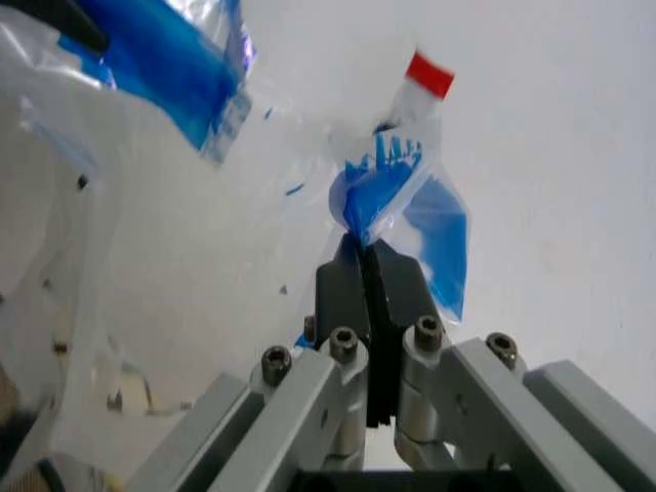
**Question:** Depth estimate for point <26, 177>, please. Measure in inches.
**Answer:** 24.5 inches

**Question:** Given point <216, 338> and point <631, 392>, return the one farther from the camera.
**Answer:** Point <216, 338>

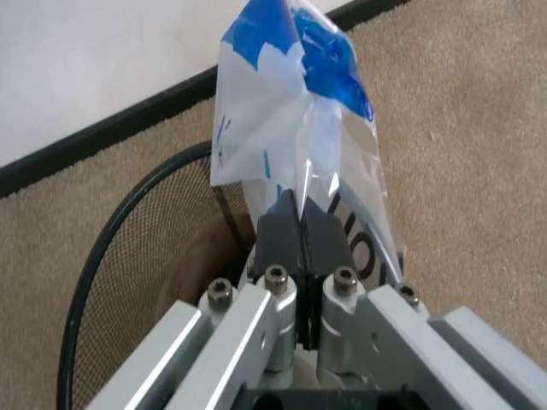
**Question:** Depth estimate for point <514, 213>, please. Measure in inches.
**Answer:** 18.3 inches

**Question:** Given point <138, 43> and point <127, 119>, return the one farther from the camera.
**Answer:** Point <127, 119>

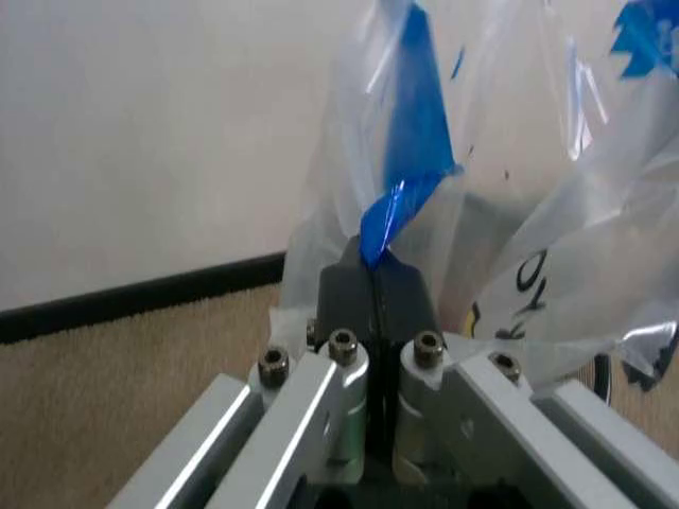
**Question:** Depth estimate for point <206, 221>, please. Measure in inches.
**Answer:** 21.3 inches

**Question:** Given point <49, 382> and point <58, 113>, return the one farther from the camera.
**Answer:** Point <49, 382>

